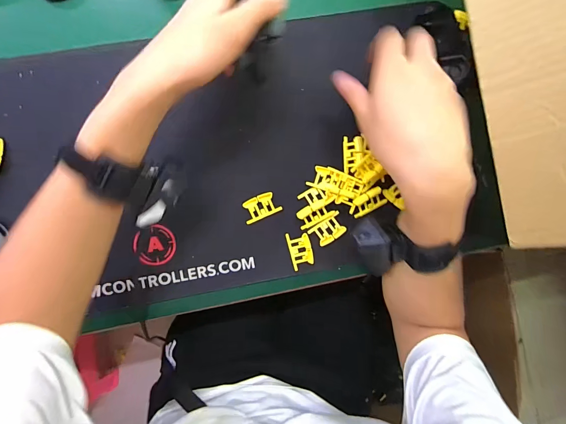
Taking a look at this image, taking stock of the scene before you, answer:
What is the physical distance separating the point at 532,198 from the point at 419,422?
231 mm

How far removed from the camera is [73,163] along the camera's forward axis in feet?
0.747

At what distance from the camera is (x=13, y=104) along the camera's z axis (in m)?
0.339

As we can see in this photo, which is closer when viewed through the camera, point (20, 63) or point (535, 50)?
point (535, 50)

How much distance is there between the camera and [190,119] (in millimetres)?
338

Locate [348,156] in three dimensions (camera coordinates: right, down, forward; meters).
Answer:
(0.078, -0.067, 0.361)

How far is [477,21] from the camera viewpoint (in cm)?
25.2

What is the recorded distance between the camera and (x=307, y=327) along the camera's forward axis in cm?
56.7

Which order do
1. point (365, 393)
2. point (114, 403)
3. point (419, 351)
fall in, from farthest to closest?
point (114, 403)
point (365, 393)
point (419, 351)

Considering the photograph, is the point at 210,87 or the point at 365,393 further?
the point at 365,393

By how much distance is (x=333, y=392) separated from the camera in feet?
1.713

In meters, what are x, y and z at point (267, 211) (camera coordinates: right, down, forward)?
(-0.019, -0.001, 0.357)

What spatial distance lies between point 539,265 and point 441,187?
4.980 ft

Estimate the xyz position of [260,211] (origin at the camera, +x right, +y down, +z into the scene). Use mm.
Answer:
(-27, -1, 357)

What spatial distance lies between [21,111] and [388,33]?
1.313 feet

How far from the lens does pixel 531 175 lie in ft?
0.812

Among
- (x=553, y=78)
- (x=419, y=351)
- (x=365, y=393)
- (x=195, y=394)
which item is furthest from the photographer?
(x=365, y=393)

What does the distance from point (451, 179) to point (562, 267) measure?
1505mm

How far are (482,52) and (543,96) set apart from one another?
0.060m

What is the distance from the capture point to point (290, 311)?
0.578m

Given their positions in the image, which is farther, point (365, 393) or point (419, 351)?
point (365, 393)

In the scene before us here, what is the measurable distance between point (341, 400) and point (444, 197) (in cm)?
43.2

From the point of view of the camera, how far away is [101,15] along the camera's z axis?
1.335 ft
